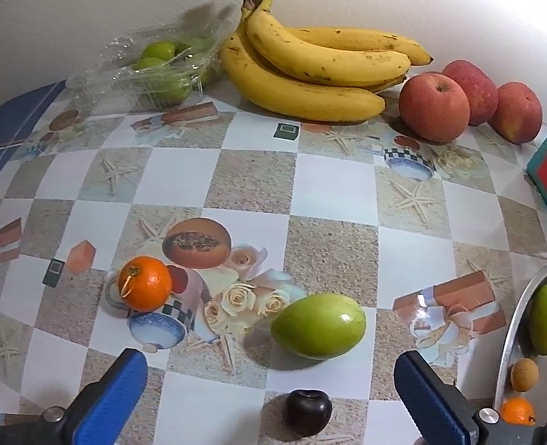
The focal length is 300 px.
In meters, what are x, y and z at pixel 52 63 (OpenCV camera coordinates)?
(-0.383, -0.301, 0.365)

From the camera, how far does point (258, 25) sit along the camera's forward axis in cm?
24.6

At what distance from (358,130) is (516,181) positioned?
0.191m

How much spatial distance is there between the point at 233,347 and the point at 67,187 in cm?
22.9

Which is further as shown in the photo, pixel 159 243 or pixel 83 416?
pixel 159 243

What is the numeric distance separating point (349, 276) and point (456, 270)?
90 millimetres

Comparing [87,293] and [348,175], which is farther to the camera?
[348,175]

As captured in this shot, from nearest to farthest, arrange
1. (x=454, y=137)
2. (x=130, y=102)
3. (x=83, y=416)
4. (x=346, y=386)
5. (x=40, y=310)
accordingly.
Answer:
(x=83, y=416) < (x=346, y=386) < (x=40, y=310) < (x=454, y=137) < (x=130, y=102)

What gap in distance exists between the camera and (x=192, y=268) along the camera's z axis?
8.08 inches

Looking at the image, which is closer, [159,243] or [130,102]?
[159,243]

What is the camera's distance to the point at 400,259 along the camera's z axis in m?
0.203

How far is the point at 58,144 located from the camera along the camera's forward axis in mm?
287

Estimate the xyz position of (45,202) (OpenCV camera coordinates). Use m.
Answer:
(-0.233, -0.030, 0.242)

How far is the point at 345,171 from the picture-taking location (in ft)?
0.797

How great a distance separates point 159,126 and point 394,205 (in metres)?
0.238

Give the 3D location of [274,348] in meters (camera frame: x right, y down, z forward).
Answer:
(0.001, 0.079, 0.177)

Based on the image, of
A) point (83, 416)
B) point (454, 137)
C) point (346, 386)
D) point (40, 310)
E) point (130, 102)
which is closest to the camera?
point (83, 416)

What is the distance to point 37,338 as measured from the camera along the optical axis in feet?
0.576

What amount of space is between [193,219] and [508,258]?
0.271m

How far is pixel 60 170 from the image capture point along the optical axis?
260 millimetres

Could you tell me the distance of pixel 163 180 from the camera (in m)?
0.245

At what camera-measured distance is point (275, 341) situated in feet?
0.549

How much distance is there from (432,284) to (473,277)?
1.69 inches
